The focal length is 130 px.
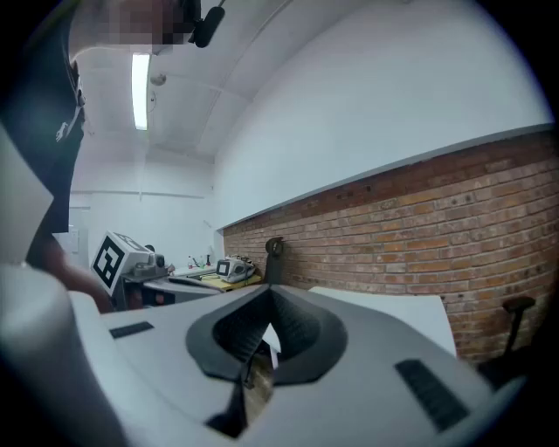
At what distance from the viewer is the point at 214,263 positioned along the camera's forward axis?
88.30 inches

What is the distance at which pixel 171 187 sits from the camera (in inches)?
80.11

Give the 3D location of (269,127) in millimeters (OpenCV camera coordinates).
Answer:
(-63, -957, 1165)

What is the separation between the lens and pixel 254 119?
4.573 ft

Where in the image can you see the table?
(393, 309)

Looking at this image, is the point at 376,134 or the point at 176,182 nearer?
the point at 376,134

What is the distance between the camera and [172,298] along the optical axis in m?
0.118

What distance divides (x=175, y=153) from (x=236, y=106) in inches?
63.97

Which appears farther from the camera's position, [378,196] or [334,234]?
[334,234]

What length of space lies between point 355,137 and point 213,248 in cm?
255.3

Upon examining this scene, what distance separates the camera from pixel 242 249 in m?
1.866

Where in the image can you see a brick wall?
[419,217]

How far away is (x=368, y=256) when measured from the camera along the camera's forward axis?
2.209 feet

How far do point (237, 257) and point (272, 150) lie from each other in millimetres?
1142

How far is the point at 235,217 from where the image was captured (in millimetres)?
1675

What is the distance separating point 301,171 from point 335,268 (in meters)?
0.712

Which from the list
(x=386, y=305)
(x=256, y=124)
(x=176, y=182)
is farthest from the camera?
(x=176, y=182)

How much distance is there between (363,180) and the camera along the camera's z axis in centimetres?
69.5

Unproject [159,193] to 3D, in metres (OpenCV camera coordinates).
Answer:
(-2.075, -0.522, 1.877)
